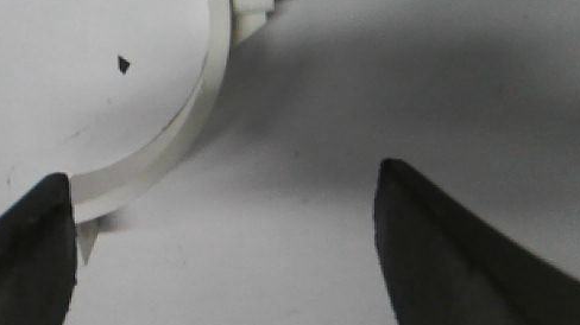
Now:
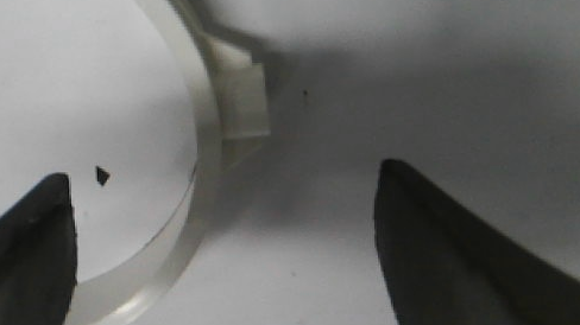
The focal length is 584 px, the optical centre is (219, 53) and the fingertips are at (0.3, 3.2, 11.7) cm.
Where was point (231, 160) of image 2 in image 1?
[237, 37]
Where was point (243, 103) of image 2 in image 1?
out of view
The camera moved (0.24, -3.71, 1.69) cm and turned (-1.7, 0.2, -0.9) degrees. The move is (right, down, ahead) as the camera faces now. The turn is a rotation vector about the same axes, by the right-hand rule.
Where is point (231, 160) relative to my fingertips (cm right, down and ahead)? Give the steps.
Match in image 1: (237, 37)
Lens distortion: small
With the camera's turn undone = (237, 37) rotated by (1.7, -0.2, 0.9) degrees = (235, 20)
Parallax in y = 20 - 160 = -140 px
Pixels from centre = 20 - 53 = -33 px
Depth = (focal length × move down - pixels from centre × move ahead) / parallax = (584 × (-3.71) - (-33) × 1.69) / (-140) = (-2166.64 - (-55.77)) / (-140) = -2110.87 / (-140) = 15.1 cm
Right of the camera = (x - centre x) × depth / focal length = (231 - 219) × 15.1 / 584 = 0.3 cm
Down from the camera = (y - centre y) × depth / focal length = (160 - 53) × 15.1 / 584 = 2.8 cm
Offset = (right, down, depth) - fingertips = (0.3, 2.8, 15.1) - (0.3, 3.2, 11.7) = (0.0, -0.4, 3.4) cm
Would the fingertips close on that exact spot? no
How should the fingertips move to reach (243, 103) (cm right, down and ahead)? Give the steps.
Match in image 1: out of view, so can't triangulate
Estimated depth ≈ 14.7 cm
Right of the camera = (x - centre x) × depth / focal length = (243 - 219) × 14.7 / 584 = 0.6 cm
Down from the camera = (y - centre y) × depth / focal length = (103 - 53) × 14.7 / 584 = 1.3 cm
Offset = (right, down, depth) - fingertips = (0.6, 1.3, 14.7) - (0.3, 3.2, 11.7) = (0.3, -1.9, 3.0) cm
Would the fingertips close on that exact spot? no
